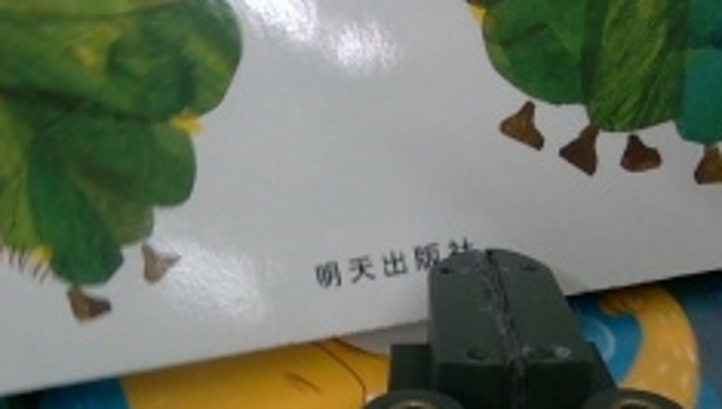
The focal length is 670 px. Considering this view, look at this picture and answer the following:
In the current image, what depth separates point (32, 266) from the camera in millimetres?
111

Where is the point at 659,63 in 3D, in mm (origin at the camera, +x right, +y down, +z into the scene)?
(48, -23, 105)

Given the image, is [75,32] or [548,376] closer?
[548,376]

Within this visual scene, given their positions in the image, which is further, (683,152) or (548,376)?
(683,152)

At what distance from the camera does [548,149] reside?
10.4cm

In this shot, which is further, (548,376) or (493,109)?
(493,109)

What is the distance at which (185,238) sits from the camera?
0.321 feet

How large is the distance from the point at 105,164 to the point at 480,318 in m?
0.067

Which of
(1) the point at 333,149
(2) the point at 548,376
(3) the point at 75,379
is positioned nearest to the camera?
(2) the point at 548,376

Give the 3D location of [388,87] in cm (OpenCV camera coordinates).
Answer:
(0.4, -1.6, 9.6)

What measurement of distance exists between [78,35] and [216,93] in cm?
2.4

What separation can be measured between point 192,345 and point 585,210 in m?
0.069

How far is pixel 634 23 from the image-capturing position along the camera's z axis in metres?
0.105

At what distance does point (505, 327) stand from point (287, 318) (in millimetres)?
46

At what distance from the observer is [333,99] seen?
0.094 metres

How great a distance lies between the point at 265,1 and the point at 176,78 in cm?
1.8

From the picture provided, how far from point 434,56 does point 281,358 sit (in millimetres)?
58

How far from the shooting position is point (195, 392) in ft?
0.393

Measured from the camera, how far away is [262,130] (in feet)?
0.310

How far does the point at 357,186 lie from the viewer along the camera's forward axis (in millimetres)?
95

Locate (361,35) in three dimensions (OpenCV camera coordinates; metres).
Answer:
(0.000, -0.026, 0.108)

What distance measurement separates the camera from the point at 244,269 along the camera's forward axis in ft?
0.329

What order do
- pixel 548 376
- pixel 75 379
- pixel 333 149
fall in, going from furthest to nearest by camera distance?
pixel 75 379
pixel 333 149
pixel 548 376
